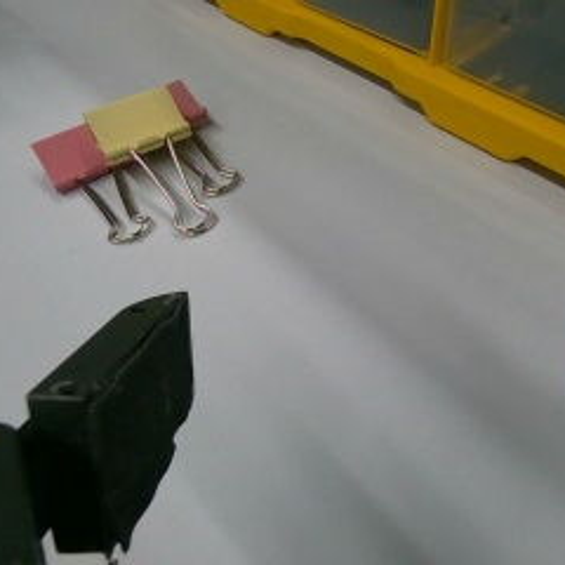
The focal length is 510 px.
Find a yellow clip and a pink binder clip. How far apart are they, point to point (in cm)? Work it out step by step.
Yellow clip: pixel (133, 123), depth: about 24.5 cm
Pink binder clip: pixel (69, 156), depth: about 25.0 cm
Difference across the image: about 3.6 cm
Depth difference = 25.0 - 24.5 = 0.5 cm
Distance = sqrt(difference across the image^2 + depth difference^2) = sqrt(3.6^2 + 0.5^2) = 3.6 cm
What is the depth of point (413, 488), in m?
0.160
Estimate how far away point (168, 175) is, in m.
0.260
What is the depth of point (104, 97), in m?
0.310
